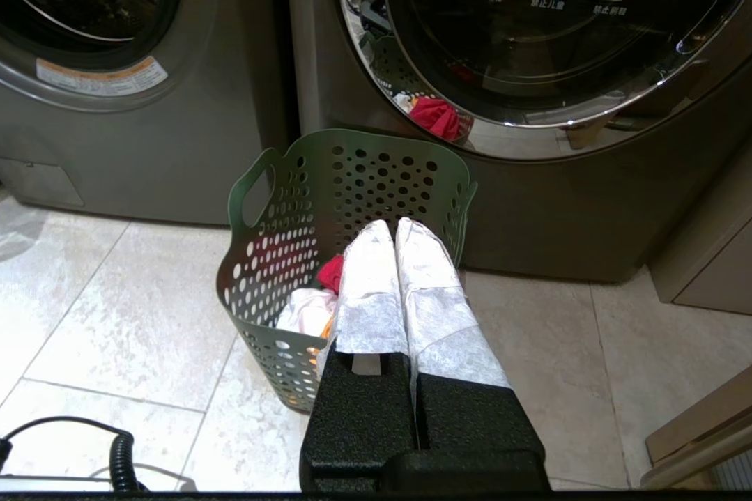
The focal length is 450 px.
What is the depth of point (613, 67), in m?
0.604
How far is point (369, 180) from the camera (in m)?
0.778
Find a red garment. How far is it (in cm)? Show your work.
Position in the image: (433, 113)
Edges: (415, 103), (458, 129)
Size in pixels = √((458 - 415)² + (129 - 103)²) = 50 px
Physical size ≈ 7.4 cm
Distance = focal length × physical size / size in pixels = 450 × 7.4 / 50 = 66.6 cm
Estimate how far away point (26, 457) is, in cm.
67.9
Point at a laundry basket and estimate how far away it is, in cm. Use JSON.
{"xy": [356, 178], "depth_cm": 78.0}
